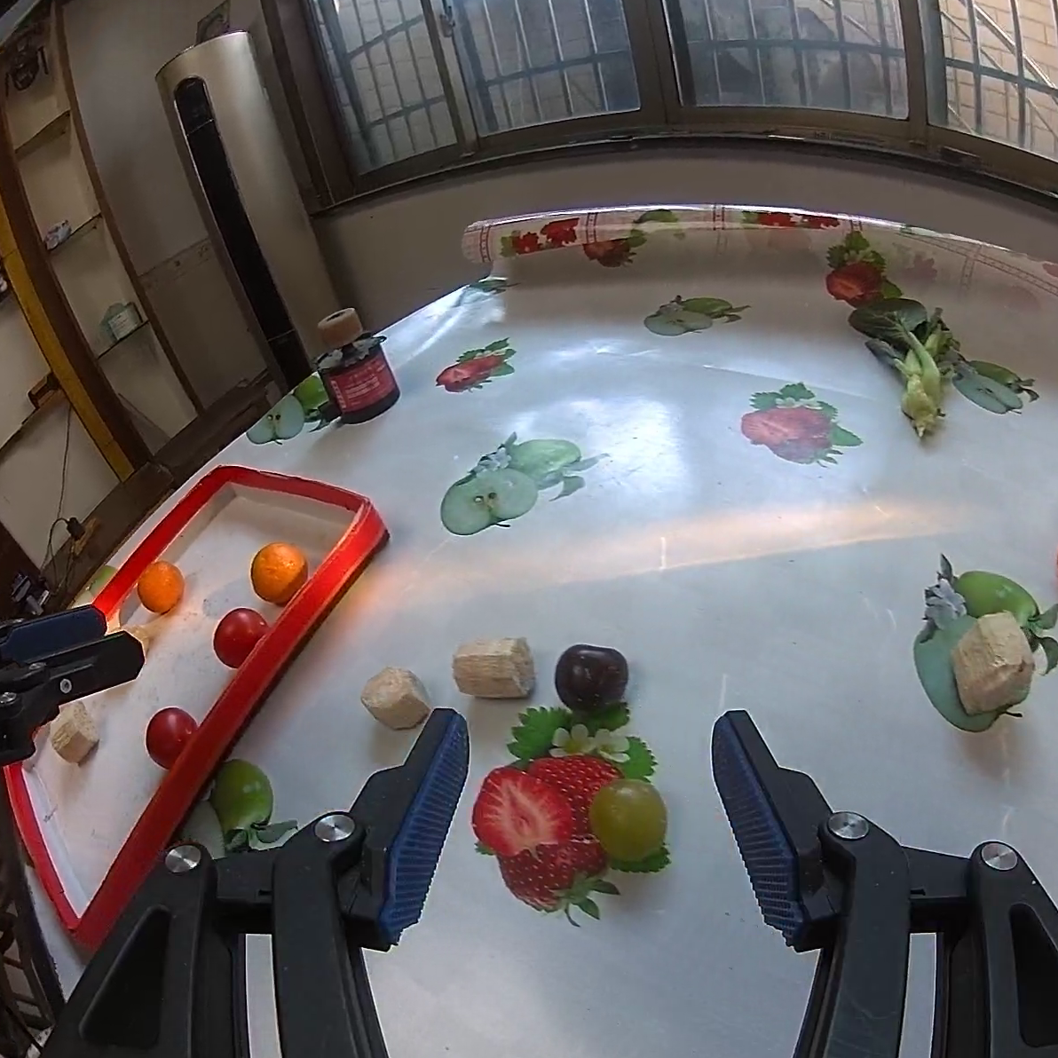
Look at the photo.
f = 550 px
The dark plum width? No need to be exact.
1 inch
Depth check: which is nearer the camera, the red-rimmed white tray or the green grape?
the green grape
